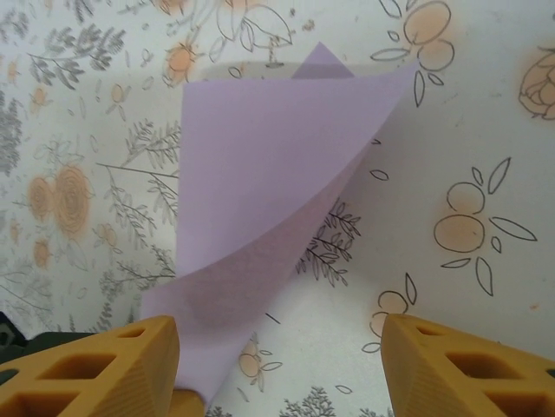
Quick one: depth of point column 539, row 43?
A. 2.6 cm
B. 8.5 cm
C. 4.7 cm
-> B
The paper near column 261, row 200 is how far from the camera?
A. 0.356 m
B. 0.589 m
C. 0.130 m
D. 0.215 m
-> C
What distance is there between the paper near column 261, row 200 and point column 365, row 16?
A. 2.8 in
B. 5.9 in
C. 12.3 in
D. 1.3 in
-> A
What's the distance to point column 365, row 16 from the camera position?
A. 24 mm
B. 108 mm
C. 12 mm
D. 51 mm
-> B
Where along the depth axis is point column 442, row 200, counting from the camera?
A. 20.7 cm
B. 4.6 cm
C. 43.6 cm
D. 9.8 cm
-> D
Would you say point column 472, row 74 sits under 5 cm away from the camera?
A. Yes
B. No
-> B
